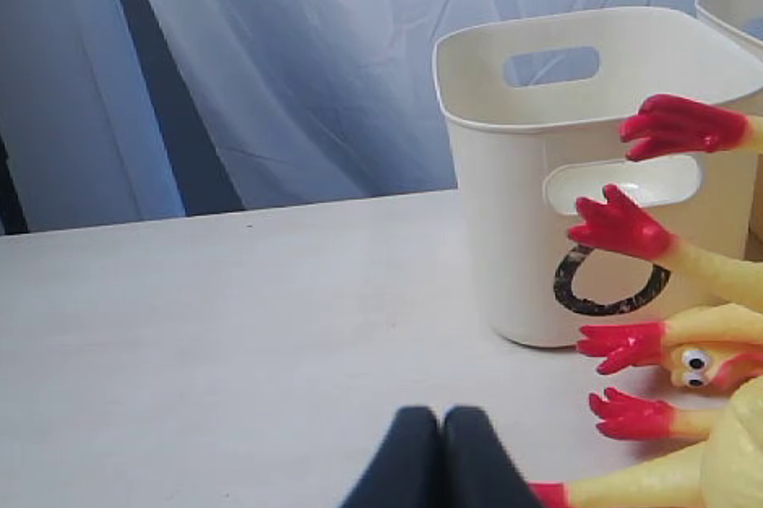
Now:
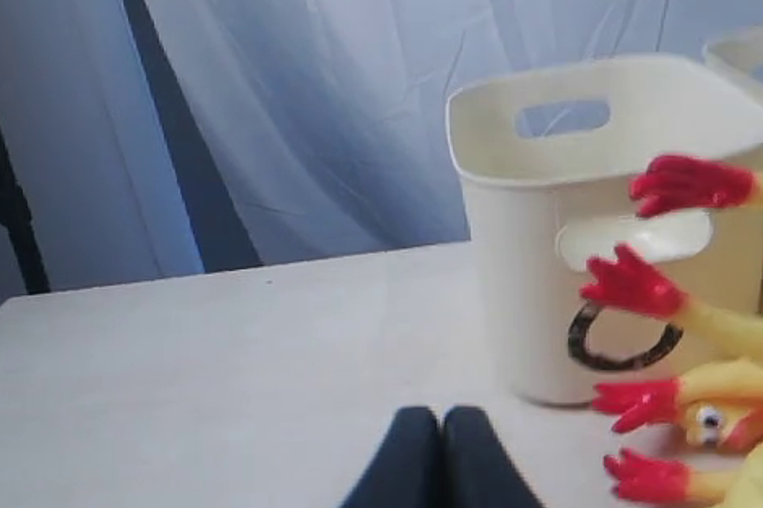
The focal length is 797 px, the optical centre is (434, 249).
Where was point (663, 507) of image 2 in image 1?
[647, 444]
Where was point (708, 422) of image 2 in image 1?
[693, 364]
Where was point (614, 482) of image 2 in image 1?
[598, 421]
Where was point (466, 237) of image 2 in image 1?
[452, 185]
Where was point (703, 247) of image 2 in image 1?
[692, 194]
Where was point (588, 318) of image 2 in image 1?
[575, 262]
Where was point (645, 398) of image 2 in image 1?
[630, 341]
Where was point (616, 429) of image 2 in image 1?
[600, 370]
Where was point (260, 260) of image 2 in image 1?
[242, 204]
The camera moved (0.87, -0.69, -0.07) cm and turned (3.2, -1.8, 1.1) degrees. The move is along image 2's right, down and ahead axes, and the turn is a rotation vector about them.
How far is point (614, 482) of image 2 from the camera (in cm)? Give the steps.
In image 1: (598, 421)
Lens distortion: small
With the camera's turn undone = (598, 421) rotated by (-3.2, 1.8, -1.1) degrees = (631, 466)
Shift in x = 631 - 614 = 17 px
Pixels from centre = 631 - 434 = 197 px
Depth = (focal length * move right - pixels from centre * move ahead) / shift = (797 * 0.87 - 197 * (-0.07)) / 17 = (693.39 - (-13.79)) / 17 = 707.18 / 17 = 41.6 cm
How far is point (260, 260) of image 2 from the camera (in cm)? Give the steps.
In image 1: (242, 204)
Lens distortion: small
With the camera's turn undone = (242, 204) rotated by (-3.2, 1.8, -1.1) degrees = (268, 252)
Shift in x = 268 - 260 = 8 px, too small to triangulate
Depth by eye ≈ 103.4 cm
